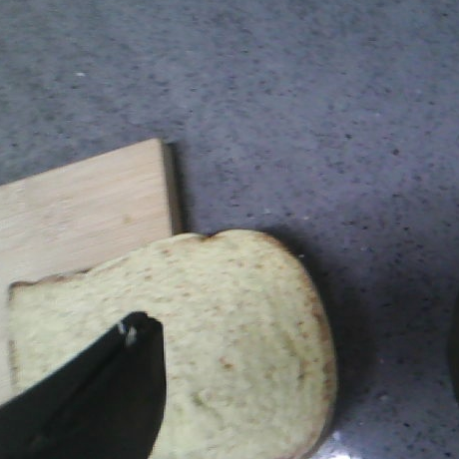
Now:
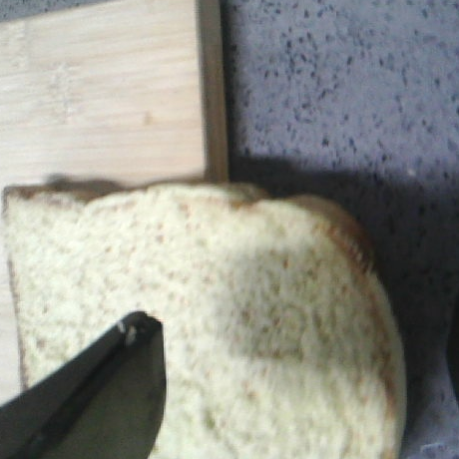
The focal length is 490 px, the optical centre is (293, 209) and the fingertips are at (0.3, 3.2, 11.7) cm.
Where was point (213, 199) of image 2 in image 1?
[186, 239]
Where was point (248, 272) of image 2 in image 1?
[215, 279]
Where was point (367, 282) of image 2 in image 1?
[294, 260]
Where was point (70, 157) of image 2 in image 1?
[60, 261]
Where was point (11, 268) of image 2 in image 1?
[12, 346]
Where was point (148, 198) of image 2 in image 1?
[138, 252]
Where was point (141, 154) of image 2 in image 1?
[121, 242]
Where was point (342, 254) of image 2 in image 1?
[276, 248]
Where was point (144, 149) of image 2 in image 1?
[124, 238]
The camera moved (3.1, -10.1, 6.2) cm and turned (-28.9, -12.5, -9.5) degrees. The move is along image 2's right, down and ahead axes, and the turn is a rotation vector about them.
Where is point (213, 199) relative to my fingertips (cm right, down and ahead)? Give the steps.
Same point in image 1: (186, 239)
Lens distortion: small
Without the rotation = (186, 239) rotated by (28.9, 12.5, 9.5) degrees = (309, -32)
Shift in y = -32 − 199 = -231 px
Pixels from centre = -32 − 209 = -241 px
Depth = (focal length × move down − pixels from centre × move ahead) / shift = (490 × (-10.1) − (-241) × 6.2) / (-231) = (-4949 − (-1494.2)) / (-231) = -3454.8 / (-231) = 15.0 cm
Right of the camera = (x − centre x) × depth / focal length = (213 − 293) × 15.0 / 490 = -2.4 cm
Down from the camera = (y − centre y) × depth / focal length = (199 − 209) × 15.0 / 490 = -0.3 cm
From the fingertips = (right, down, depth) − fingertips = (-2.4, -0.3, 15.0) − (0.3, 3.2, 11.7) = (-2.7, -3.5, 3.3) cm
Would the fingertips close on that exact spot? no
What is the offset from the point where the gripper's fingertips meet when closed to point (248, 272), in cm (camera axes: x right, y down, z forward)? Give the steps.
Same point in image 1: (215, 279)
Lens distortion: small
Without the rotation = (215, 279) rotated by (28.9, 12.5, 9.5) degrees = (334, 18)
Shift in y = 18 − 272 = -254 px
Pixels from centre = 18 − 209 = -191 px
Depth = (focal length × move down − pixels from centre × move ahead) / shift = (490 × (-10.1) − (-191) × 6.2) / (-254) = (-4949 − (-1184.2)) / (-254) = -3764.8 / (-254) = 14.8 cm
Right of the camera = (x − centre x) × depth / focal length = (248 − 293) × 14.8 / 490 = -1.4 cm
Down from the camera = (y − centre y) × depth / focal length = (272 − 209) × 14.8 / 490 = 1.9 cm
From the fingertips = (right, down, depth) − fingertips = (-1.4, 1.9, 14.8) − (0.3, 3.2, 11.7) = (-1.7, -1.3, 3.1) cm
Would the fingertips close on that exact spot? no
